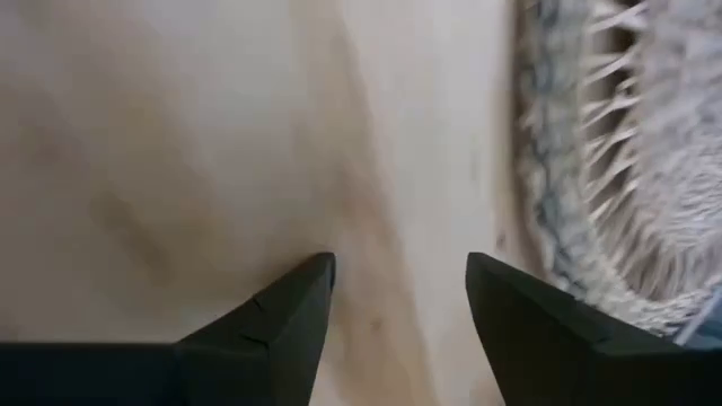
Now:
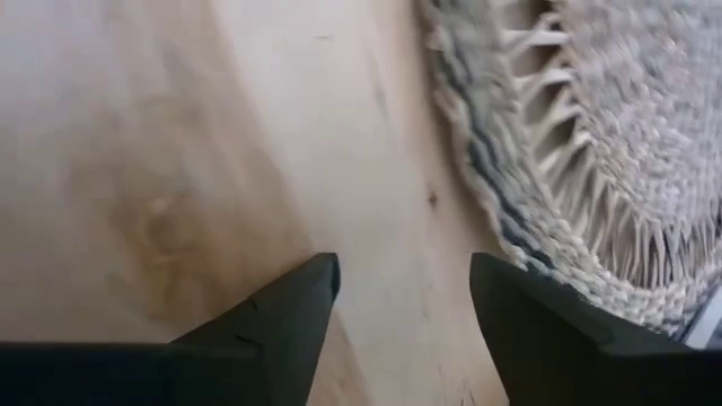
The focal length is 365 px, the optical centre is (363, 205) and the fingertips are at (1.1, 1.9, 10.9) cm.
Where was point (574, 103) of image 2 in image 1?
[630, 157]
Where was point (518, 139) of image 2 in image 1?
[579, 195]
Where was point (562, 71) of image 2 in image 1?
[628, 131]
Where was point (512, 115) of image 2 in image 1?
[579, 175]
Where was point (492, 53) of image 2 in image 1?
[573, 124]
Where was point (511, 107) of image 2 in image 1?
[579, 168]
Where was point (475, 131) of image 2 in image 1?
[546, 191]
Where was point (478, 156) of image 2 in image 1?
[544, 212]
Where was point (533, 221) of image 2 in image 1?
[578, 259]
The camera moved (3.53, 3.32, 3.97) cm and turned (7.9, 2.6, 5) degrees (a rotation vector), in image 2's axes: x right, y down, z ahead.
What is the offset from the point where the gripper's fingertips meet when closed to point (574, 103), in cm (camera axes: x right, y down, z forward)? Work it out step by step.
Same point in image 1: (630, 157)
Lens distortion: small
Without the rotation = (630, 157) rotated by (-7.9, -2.6, -5) degrees = (600, 187)
Shift in y = 187 - 103 = 84 px
Pixels from centre = 187 - 205 = -18 px
Depth = (focal length · move down - pixels from centre · move ahead) / shift = (365 · 3.32 - (-18) · 3.97) / 84 = (1211.8 - (-71.46)) / 84 = 1283.26 / 84 = 15.3 cm
Right of the camera = (x - centre x) · depth / focal length = (574 - 363) · 15.3 / 365 = 8.8 cm
Down from the camera = (y - centre y) · depth / focal length = (103 - 205) · 15.3 / 365 = -4.3 cm
From the fingertips = (right, down, depth) - fingertips = (8.8, -4.3, 15.3) - (1.1, 1.9, 10.9) = (7.7, -6.2, 4.4) cm
Between the fingers? no
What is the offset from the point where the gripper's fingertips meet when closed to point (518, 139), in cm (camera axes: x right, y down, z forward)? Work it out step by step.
Same point in image 1: (579, 195)
Lens distortion: small
Without the rotation = (579, 195) rotated by (-7.9, -2.6, -5) degrees = (558, 227)
Shift in y = 227 - 139 = 88 px
Pixels from centre = 227 - 205 = 22 px
Depth = (focal length · move down - pixels from centre · move ahead) / shift = (365 · 3.32 - 22 · 3.97) / 88 = (1211.8 - 87.34) / 88 = 1124.46 / 88 = 12.8 cm
Right of the camera = (x - centre x) · depth / focal length = (518 - 363) · 12.8 / 365 = 5.4 cm
Down from the camera = (y - centre y) · depth / focal length = (139 - 205) · 12.8 / 365 = -2.3 cm
From the fingertips = (right, down, depth) - fingertips = (5.4, -2.3, 12.8) - (1.1, 1.9, 10.9) = (4.3, -4.2, 1.9) cm
Between the fingers? no
